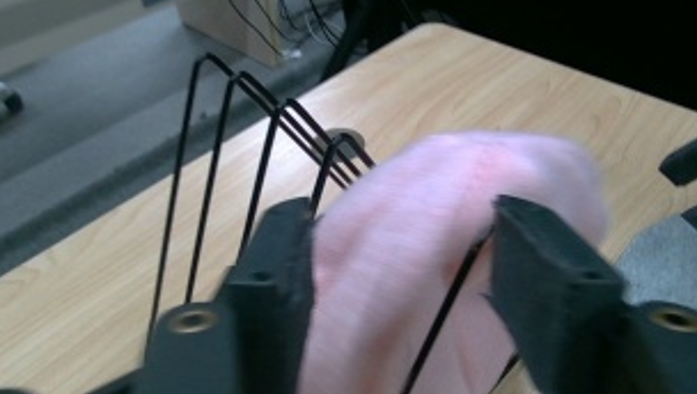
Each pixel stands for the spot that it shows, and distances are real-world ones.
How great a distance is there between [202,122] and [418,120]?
3.723 ft

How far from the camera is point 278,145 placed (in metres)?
0.458

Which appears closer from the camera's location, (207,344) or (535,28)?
(207,344)

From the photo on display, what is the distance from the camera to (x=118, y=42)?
1.879 m

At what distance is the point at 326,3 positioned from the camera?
2013mm

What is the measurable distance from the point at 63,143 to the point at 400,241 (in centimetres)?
157.1

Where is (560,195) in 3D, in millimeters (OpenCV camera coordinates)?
(66, 0, 153)

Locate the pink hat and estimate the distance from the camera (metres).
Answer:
(429, 198), 0.134 metres

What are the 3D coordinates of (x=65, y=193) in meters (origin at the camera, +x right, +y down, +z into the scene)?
(-0.738, -0.008, 1.293)

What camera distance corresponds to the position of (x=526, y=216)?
0.094m

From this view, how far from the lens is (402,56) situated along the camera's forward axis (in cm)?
56.0

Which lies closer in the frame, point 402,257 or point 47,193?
point 402,257

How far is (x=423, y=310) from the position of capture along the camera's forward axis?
0.138m

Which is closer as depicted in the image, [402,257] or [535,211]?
[535,211]

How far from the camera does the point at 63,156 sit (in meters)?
1.401

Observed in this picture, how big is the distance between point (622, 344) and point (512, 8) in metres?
1.497

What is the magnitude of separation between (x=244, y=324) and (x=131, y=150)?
4.813 feet

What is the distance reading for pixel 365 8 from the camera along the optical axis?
4.663ft
